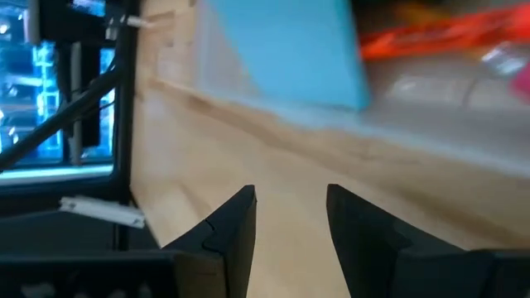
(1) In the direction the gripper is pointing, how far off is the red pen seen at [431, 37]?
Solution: 15 millimeters
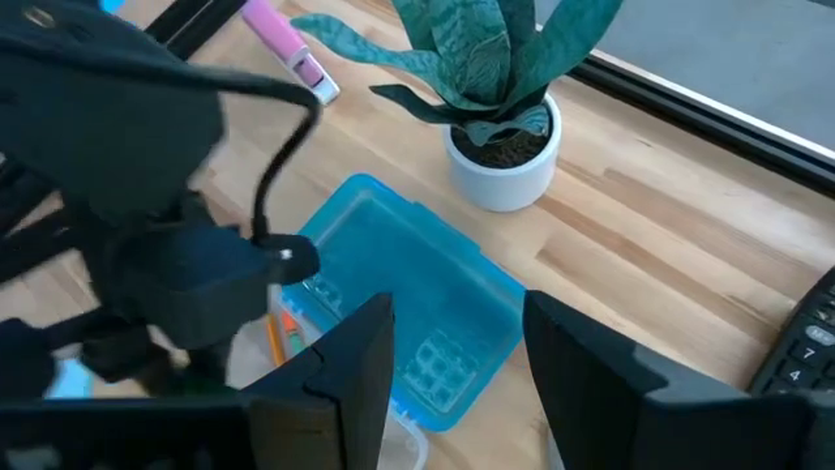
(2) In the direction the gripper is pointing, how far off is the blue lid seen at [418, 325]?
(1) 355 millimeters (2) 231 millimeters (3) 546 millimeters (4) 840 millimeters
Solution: 2
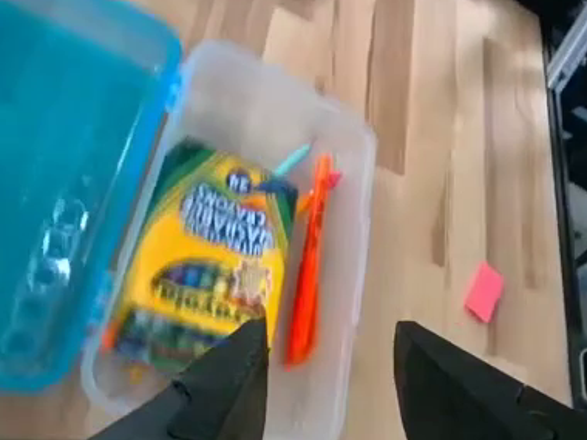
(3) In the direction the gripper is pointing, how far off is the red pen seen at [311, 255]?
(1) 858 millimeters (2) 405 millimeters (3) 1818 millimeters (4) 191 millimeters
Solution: 4
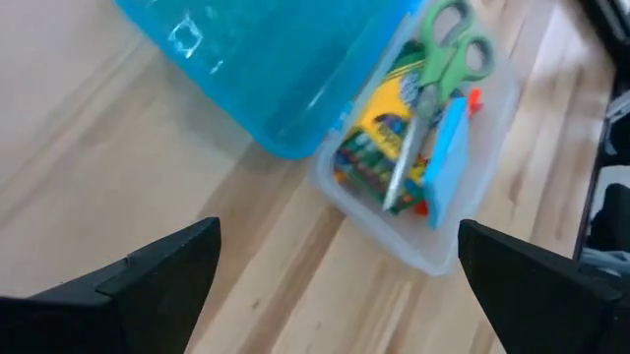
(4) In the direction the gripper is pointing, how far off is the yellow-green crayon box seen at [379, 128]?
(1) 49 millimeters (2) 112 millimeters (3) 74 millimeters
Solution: 2
